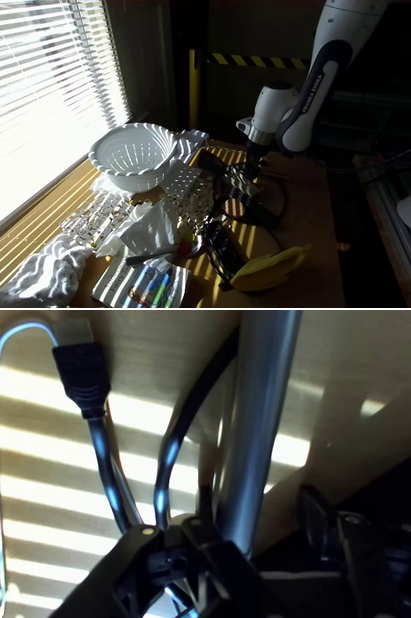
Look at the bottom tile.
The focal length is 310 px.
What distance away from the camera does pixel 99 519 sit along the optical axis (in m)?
0.177

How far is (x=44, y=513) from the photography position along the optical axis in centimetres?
17.4

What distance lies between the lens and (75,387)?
0.133 m

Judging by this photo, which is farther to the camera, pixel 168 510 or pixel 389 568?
pixel 168 510

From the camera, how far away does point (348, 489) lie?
17.2cm

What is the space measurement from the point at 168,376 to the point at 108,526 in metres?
0.093

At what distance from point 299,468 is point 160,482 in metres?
0.073

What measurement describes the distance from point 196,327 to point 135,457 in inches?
2.71

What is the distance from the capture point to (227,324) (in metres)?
0.135

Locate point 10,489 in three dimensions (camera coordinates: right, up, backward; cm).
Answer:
(-10.5, -1.4, -16.7)

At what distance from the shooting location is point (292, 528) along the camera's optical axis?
0.600 feet

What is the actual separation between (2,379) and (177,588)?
0.459 ft

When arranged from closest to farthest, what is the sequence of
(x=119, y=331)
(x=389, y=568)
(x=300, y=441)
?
(x=389, y=568)
(x=119, y=331)
(x=300, y=441)

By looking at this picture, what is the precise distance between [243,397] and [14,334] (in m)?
0.102

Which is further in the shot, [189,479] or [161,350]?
[189,479]

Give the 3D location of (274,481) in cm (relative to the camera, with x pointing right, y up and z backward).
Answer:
(3.7, -0.9, -16.9)

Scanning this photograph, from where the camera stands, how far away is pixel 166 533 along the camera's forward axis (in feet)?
0.409

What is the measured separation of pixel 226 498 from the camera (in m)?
0.148

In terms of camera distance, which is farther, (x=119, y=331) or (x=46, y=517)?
(x=46, y=517)

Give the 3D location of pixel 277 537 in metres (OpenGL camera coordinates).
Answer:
(0.043, -0.044, -0.186)

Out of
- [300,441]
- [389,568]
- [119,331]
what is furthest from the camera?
[300,441]

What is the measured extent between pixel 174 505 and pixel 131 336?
3.48 inches

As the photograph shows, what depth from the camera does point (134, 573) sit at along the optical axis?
95 mm
